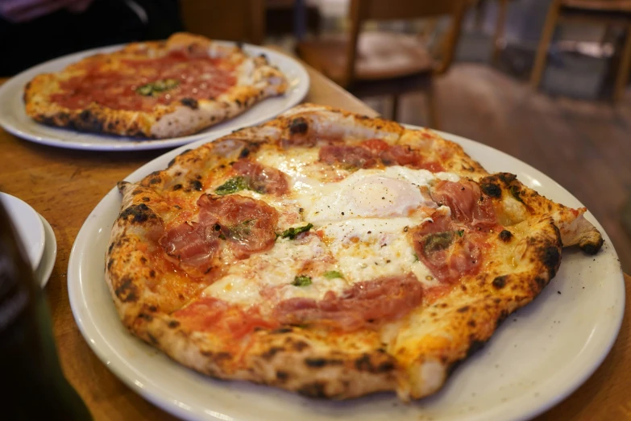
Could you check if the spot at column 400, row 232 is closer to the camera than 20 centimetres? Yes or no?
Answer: No.
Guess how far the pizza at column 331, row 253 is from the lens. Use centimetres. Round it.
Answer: Approximately 46 centimetres.
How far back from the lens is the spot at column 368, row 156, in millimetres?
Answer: About 548 millimetres.
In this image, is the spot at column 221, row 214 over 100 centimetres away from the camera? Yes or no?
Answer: No.
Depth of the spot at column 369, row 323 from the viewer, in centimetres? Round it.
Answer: Somewhere near 41 centimetres.
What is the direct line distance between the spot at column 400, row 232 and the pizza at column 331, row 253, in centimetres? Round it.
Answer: Estimated: 5 centimetres.
